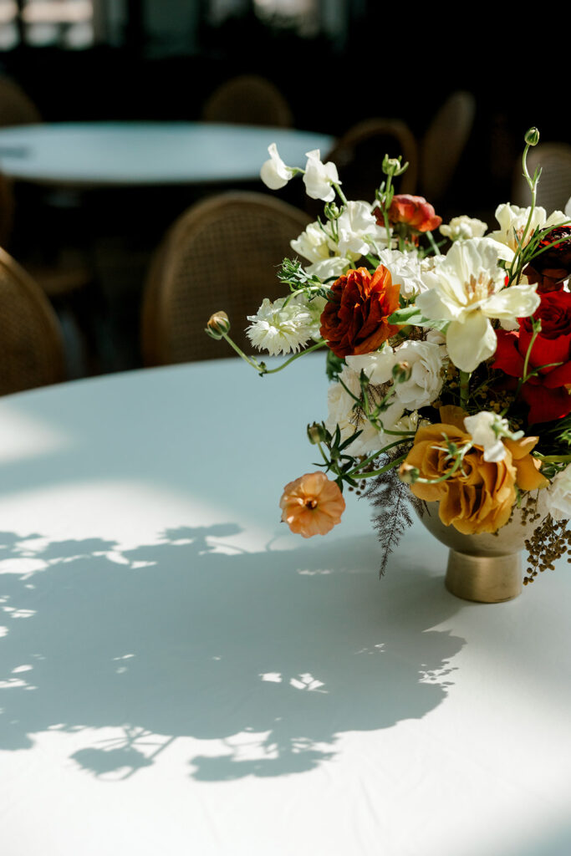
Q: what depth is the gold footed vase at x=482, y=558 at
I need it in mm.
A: roughly 1723 mm
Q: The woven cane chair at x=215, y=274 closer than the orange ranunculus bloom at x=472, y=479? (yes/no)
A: no
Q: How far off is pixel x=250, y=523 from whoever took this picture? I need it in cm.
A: roughly 194.8 cm
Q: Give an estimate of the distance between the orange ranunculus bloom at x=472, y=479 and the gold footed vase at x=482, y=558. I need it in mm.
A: roughly 273 mm
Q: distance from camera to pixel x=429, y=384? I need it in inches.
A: roughly 60.9 in
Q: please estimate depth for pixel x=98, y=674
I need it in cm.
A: roughly 161.8 cm
